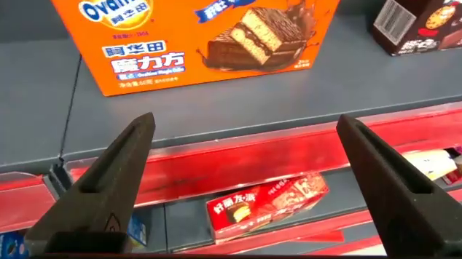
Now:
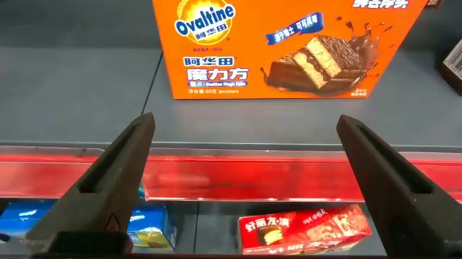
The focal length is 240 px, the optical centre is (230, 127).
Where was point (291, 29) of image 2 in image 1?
[222, 3]
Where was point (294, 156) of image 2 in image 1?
[246, 141]
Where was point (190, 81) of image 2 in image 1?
[119, 74]
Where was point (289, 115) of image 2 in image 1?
[236, 96]
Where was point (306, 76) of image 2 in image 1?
[247, 52]
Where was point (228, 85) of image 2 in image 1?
[164, 73]
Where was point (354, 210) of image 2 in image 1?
[312, 173]
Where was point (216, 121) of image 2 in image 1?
[157, 115]
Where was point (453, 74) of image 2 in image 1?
[383, 35]
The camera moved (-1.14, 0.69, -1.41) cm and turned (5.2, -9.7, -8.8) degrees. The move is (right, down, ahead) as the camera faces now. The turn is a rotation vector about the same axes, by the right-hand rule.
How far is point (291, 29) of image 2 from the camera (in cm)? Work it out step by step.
Match in image 1: (222, 3)
Lens distortion: small
Without the rotation = (222, 3) rotated by (-5.2, 9.7, 8.8) degrees = (279, 31)
Disparity in x = 279 − 291 = -12 px
Pixels from centre = 279 − 230 = 49 px
Depth = (focal length × move right − pixels from centre × move ahead) / disparity = (240 × (-1.14) − 49 × (-1.41)) / (-12) = (-273.6 − (-69.09)) / (-12) = -204.51 / (-12) = 17.0 cm
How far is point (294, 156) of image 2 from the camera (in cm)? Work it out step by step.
Match in image 1: (246, 141)
Lens distortion: small
Without the rotation = (246, 141) rotated by (-5.2, 9.7, 8.8) degrees = (284, 169)
Disparity in y = 169 − 156 = 13 px
Pixels from centre = 169 − 127 = 42 px
Depth = (focal length × move down − pixels from centre × move ahead) / disparity = (240 × 0.69 − 42 × (-1.41)) / 13 = (165.6 − (-59.22)) / 13 = 224.82 / 13 = 17.3 cm
